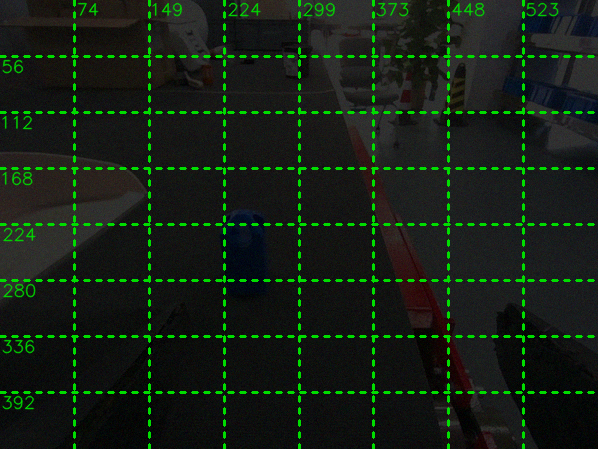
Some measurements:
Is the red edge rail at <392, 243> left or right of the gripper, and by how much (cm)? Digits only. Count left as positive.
-10.7
